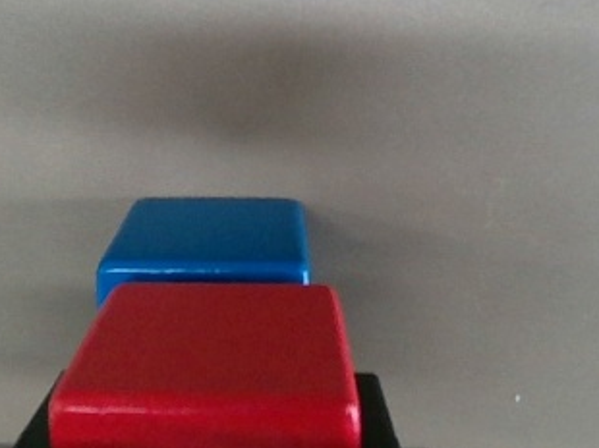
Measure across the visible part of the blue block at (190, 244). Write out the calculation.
Physical size ≈ 5.2 cm
Opposite edges: (102, 254), (306, 231)
Apparent size = √((306 - 102)² + (254 - 231)²) = 205 px
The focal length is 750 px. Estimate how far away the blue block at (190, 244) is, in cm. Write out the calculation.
Depth = focal length · physical size / apparent size = 750 · 5.2 / 205 = 19.0 cm
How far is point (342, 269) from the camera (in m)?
0.222
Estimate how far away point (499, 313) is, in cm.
22.6
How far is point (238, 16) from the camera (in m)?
0.205
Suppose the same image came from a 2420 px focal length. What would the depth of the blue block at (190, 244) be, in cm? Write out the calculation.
Depth = focal length · physical size / apparent size = 2420 · 5.2 / 205 = 61.4 cm
